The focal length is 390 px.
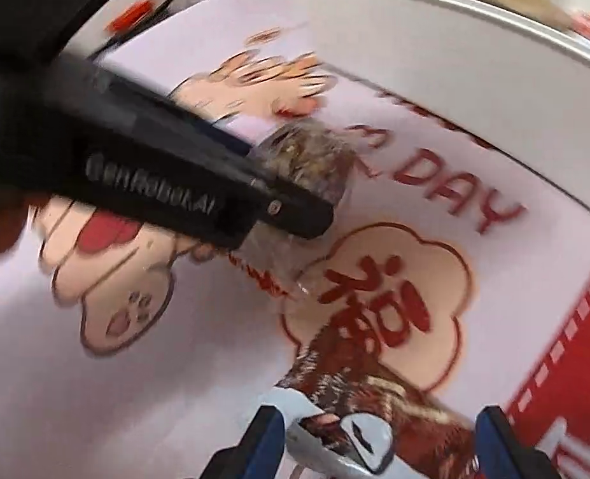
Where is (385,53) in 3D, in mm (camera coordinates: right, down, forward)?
(51, -121, 225)

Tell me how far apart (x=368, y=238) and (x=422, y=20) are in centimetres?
12.4

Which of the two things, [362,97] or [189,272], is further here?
[362,97]

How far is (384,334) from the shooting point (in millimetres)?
157

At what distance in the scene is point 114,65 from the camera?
0.469m

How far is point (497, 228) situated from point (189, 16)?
55.3 centimetres

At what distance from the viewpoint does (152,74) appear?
39.4cm

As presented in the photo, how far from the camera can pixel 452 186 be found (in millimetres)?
196

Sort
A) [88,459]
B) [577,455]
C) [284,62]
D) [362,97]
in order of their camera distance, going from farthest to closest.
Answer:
1. [284,62]
2. [362,97]
3. [88,459]
4. [577,455]

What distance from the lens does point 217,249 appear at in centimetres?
20.6

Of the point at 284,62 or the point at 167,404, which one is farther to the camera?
the point at 284,62

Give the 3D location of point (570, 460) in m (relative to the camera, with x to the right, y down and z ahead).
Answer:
(0.104, 0.083, 0.103)

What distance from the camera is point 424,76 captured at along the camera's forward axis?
8.35 inches

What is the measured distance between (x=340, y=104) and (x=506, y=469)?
0.245 meters

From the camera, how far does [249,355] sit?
0.544 ft

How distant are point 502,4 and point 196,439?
350 mm

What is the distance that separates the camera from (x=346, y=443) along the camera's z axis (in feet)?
0.409

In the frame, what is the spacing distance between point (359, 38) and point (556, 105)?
136mm

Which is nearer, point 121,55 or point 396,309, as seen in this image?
point 396,309

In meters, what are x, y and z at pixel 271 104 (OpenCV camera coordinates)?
(-0.021, -0.102, 0.283)

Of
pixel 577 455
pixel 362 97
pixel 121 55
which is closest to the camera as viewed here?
pixel 577 455

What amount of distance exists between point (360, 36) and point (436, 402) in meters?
0.222

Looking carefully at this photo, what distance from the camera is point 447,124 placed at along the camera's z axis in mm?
228
